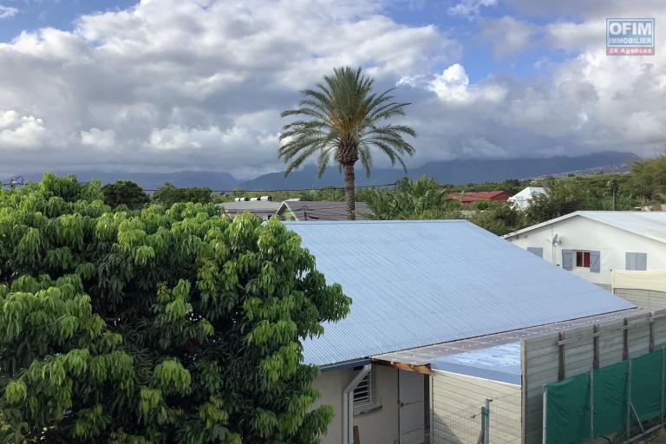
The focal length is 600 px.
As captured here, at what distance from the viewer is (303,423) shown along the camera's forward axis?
8.64m

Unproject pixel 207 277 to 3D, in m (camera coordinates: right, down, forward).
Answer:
(-1.66, 0.73, 7.92)

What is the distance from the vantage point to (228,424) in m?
7.89

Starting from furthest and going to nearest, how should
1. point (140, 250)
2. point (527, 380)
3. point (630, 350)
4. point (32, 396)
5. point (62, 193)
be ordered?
1. point (630, 350)
2. point (527, 380)
3. point (62, 193)
4. point (140, 250)
5. point (32, 396)

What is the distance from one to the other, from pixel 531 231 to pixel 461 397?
29316 millimetres

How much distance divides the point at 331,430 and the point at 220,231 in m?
6.50

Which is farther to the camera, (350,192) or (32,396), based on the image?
(350,192)

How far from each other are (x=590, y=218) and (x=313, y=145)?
57.1 feet

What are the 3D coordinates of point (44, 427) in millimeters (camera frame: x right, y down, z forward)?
(-3709, 2649, 7703)

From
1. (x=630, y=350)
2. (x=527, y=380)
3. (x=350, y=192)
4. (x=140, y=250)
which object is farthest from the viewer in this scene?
(x=350, y=192)

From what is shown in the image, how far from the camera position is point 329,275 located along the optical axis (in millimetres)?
16500

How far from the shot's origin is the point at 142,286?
7840mm

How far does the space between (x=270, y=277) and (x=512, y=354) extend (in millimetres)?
7722

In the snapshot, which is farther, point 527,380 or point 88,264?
point 527,380

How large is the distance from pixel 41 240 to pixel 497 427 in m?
9.39

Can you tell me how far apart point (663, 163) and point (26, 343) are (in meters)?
85.6

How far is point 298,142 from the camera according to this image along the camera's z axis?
3466 centimetres

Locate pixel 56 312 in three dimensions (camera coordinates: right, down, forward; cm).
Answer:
(-300, 98, 650)

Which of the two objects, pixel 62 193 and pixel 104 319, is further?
pixel 62 193

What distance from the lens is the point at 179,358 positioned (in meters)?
8.06

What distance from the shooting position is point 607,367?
1351cm

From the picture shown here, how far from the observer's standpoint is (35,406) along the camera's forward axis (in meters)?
6.20

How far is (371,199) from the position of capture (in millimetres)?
44594
